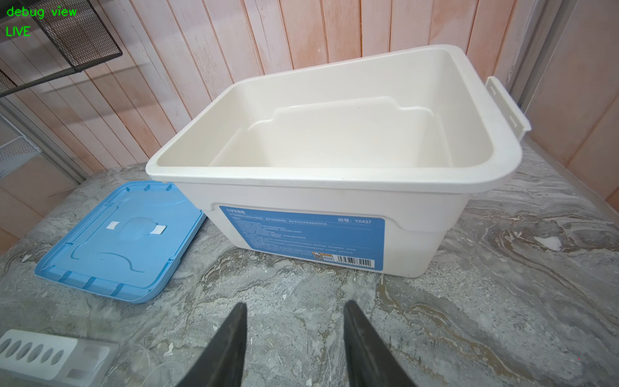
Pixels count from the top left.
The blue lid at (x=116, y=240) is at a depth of 43 cm.
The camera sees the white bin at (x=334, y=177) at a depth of 15 cm.
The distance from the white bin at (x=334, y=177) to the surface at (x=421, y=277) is 19 cm.
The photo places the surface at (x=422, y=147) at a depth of 31 cm.
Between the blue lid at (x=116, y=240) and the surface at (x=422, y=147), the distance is 57 cm.
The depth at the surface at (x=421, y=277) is 25 cm.
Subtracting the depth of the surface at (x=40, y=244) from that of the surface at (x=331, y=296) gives -24 cm.
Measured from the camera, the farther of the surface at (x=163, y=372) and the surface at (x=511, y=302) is the surface at (x=163, y=372).
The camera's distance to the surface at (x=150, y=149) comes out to 64 cm.
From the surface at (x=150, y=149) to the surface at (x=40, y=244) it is 32 cm.
